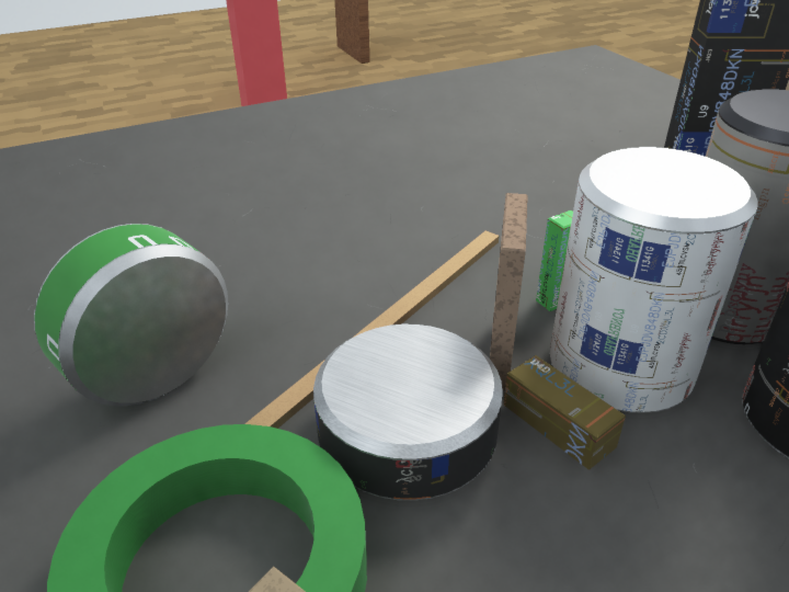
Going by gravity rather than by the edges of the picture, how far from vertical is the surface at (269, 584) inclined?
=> 90°
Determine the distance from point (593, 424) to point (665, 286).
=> 7 cm
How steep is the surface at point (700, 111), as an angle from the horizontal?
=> 90°
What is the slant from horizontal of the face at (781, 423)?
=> 90°
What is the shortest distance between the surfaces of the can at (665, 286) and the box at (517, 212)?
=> 2 cm
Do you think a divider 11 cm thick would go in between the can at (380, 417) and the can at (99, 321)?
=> no
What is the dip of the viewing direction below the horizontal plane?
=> 37°
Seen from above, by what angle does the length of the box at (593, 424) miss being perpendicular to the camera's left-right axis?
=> 39°
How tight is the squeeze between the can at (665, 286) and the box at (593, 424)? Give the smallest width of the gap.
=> 1 cm
